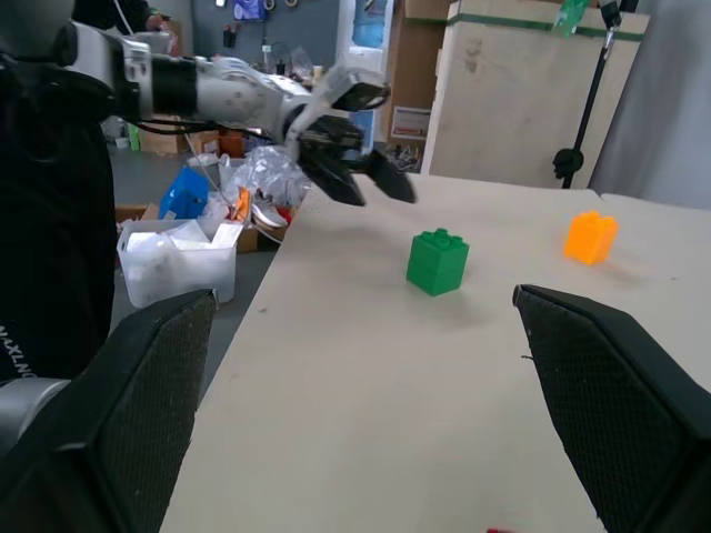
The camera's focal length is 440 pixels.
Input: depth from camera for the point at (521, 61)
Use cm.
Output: It's about 108.7cm away.
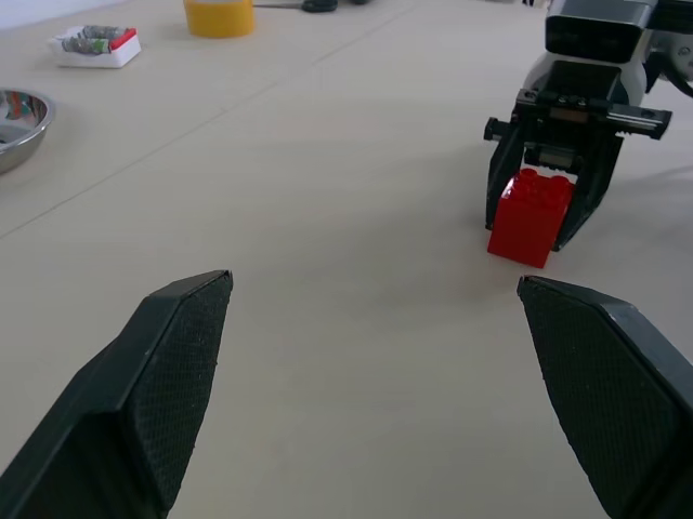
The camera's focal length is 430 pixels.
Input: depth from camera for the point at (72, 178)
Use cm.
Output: It's about 30.4cm away.
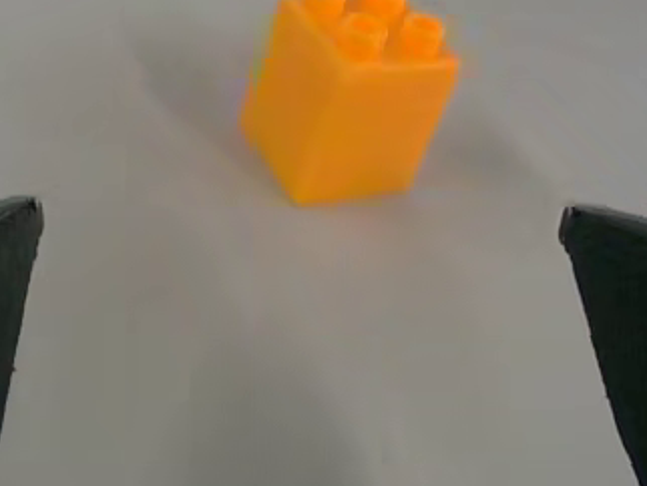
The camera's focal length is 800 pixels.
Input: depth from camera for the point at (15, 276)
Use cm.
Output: It's about 9.0cm away.
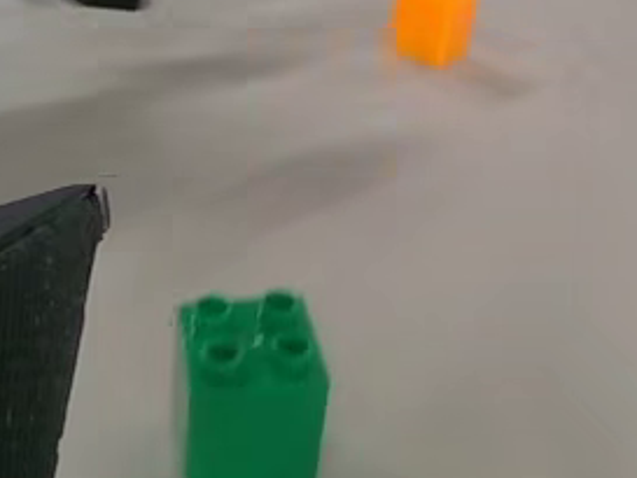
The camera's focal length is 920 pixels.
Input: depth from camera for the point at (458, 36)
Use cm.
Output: It's about 46.9cm away.
